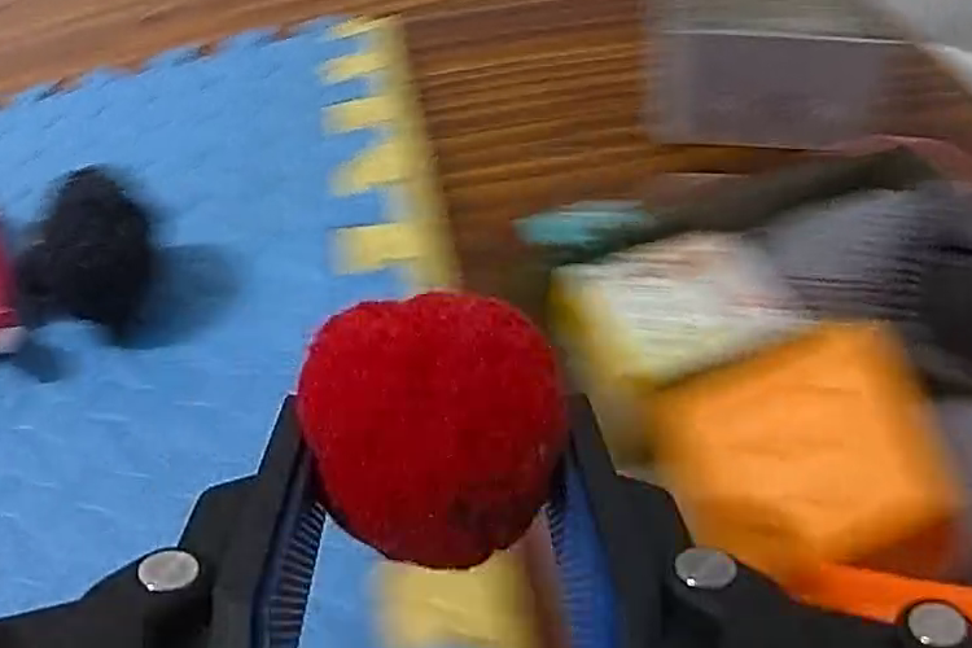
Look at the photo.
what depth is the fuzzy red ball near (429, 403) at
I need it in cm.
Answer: The camera is 10.0 cm from the fuzzy red ball near (429, 403).
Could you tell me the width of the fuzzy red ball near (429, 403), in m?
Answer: About 0.034 m.
